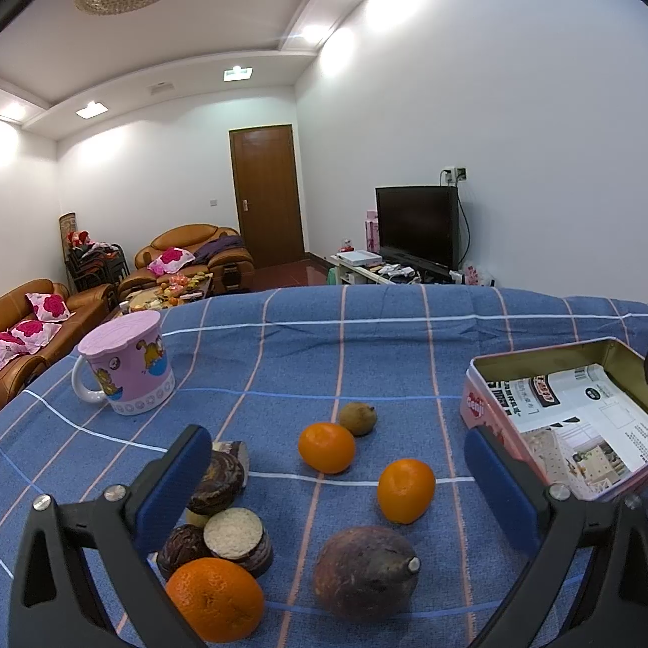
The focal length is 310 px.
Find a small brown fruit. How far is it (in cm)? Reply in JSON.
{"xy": [358, 417], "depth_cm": 22.1}
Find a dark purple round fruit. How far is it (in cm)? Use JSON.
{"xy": [366, 570], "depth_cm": 9.7}
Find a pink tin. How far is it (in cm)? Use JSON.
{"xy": [479, 408], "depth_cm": 19.6}
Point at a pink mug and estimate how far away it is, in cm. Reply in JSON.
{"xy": [125, 352], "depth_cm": 23.6}
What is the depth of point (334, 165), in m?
2.83
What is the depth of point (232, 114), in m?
3.17
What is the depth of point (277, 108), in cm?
335.1
